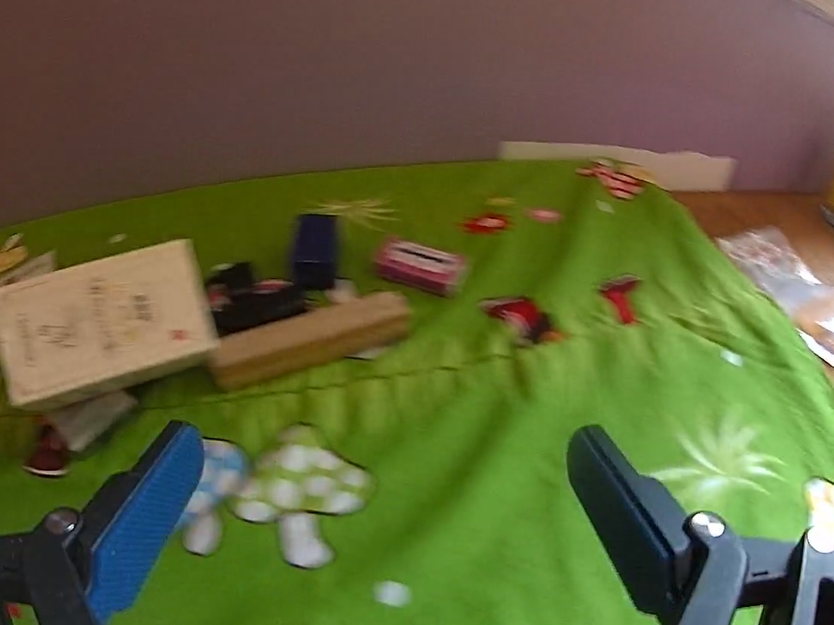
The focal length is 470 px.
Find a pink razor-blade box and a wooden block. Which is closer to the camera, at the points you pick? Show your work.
Pink razor-blade box: pixel (406, 263), depth ≈ 26.9 cm
Wooden block: pixel (314, 338), depth ≈ 21.8 cm
Depths: 21.8 < 26.9
Answer: wooden block
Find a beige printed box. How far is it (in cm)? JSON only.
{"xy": [79, 331], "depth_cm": 16.0}
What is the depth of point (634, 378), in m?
0.213
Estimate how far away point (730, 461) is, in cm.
17.1
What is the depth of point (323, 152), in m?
0.365
